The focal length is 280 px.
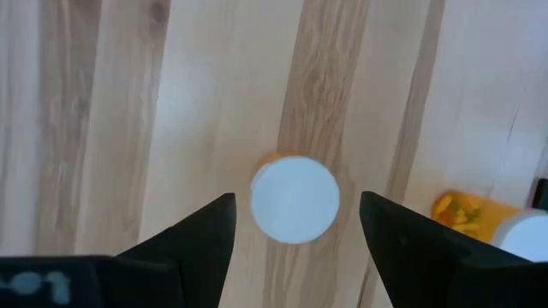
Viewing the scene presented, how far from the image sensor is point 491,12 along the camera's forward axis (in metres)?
0.208

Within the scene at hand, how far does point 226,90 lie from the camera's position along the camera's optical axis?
197mm

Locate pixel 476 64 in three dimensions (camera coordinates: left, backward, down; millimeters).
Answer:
(-155, -212, -71)

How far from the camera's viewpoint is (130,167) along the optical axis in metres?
0.197

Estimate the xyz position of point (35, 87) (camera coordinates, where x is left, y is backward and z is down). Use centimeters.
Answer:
(16.1, -18.4, -4.6)

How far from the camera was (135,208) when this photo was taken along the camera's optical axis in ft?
0.659

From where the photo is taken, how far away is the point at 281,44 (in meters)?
0.196

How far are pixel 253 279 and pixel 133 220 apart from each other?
0.101m

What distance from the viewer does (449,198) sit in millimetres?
216

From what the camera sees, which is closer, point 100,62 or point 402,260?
point 402,260

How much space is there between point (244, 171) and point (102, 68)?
0.120 m

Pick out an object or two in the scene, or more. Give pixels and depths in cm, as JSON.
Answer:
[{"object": "pill bottle", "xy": [294, 198], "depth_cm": 14.1}]

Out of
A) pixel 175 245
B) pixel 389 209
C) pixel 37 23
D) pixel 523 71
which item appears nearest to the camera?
pixel 175 245

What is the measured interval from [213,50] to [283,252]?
159mm

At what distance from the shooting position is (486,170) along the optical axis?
224 millimetres

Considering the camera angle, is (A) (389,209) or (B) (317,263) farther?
(B) (317,263)

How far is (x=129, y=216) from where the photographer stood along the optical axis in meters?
0.201

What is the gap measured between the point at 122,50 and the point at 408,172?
0.227 m
